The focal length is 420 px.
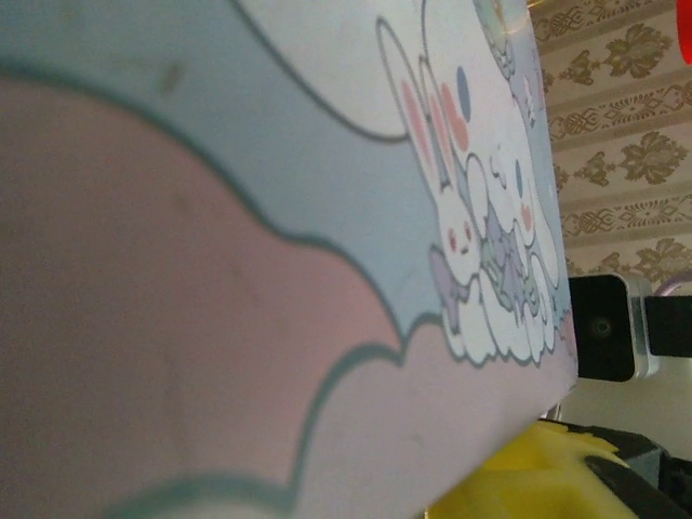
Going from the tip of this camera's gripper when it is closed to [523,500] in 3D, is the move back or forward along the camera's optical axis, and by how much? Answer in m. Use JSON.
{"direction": "back", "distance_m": 0.036}

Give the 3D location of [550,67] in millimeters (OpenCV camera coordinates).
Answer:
(288, -276, 597)

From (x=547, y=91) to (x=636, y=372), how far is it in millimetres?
562

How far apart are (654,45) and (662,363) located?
0.565m

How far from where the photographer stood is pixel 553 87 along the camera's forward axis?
0.599 m

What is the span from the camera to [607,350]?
0.161 metres

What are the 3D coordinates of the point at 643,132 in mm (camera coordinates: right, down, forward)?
(389, -169, 551)

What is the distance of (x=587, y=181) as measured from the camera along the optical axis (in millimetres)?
589

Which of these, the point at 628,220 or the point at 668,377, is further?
the point at 628,220

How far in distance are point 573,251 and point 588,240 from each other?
0.081 feet

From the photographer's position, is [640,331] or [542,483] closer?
[542,483]

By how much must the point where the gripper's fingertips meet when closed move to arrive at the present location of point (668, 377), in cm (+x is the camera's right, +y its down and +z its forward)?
(11.8, 1.0, 6.2)

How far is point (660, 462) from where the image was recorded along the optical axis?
0.132m

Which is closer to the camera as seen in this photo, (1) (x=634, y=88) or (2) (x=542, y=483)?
(2) (x=542, y=483)

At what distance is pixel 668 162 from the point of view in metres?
0.541

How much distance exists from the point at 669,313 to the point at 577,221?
499 millimetres

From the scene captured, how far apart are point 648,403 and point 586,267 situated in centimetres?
49.5

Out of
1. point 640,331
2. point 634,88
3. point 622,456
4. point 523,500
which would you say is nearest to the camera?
point 523,500

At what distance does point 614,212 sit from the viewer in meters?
0.576

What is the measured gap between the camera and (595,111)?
0.576 metres

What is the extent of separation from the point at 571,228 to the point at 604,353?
1.650ft

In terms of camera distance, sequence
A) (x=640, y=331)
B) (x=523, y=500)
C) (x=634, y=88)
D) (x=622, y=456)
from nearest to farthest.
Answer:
(x=523, y=500) → (x=622, y=456) → (x=640, y=331) → (x=634, y=88)

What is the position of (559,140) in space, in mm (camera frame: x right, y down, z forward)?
(302, -173, 602)

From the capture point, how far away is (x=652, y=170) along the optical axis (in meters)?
0.550

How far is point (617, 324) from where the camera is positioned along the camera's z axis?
6.28 inches

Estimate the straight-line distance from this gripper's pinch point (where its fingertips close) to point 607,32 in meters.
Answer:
0.671

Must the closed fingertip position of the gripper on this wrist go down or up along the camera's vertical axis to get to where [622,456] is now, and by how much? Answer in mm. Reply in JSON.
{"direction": "down", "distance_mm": 22}
